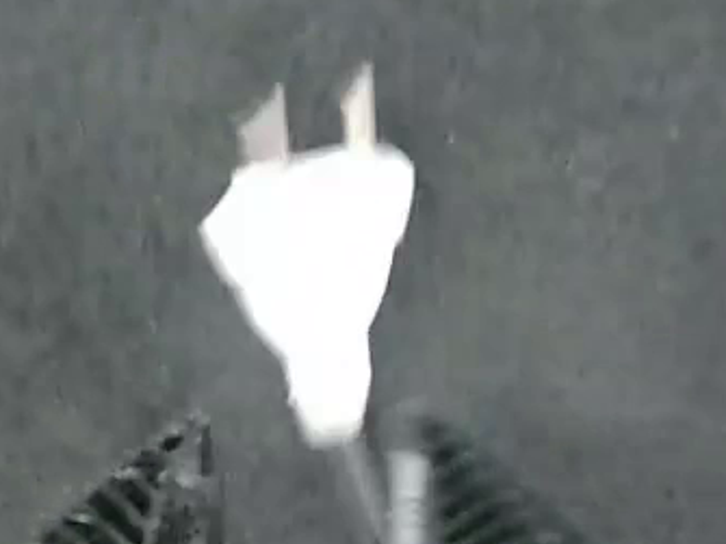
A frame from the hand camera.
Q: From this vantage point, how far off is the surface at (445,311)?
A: Around 15.9 cm
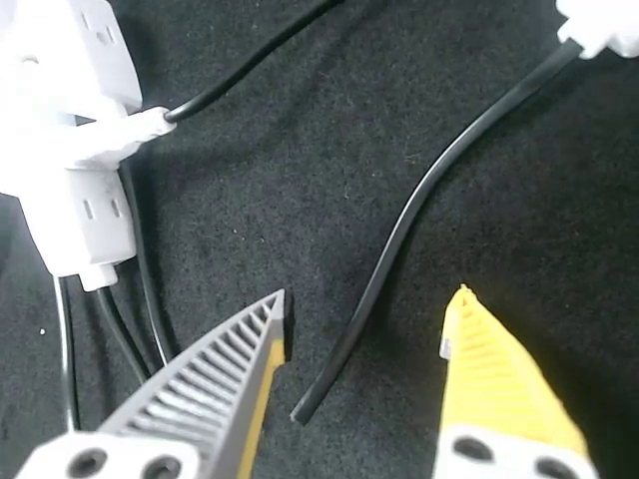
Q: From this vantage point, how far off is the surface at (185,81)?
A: Around 17.4 cm
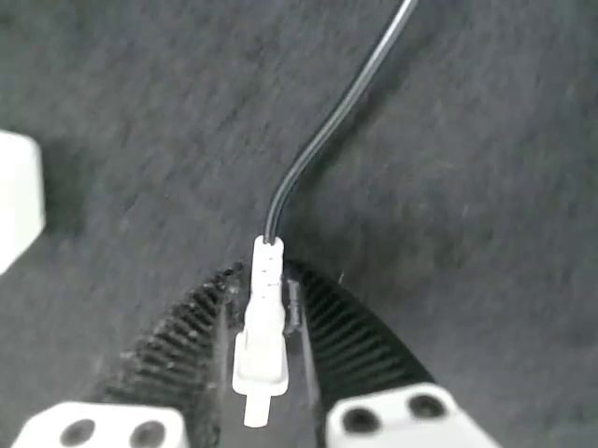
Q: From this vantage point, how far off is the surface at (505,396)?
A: Around 15.1 cm
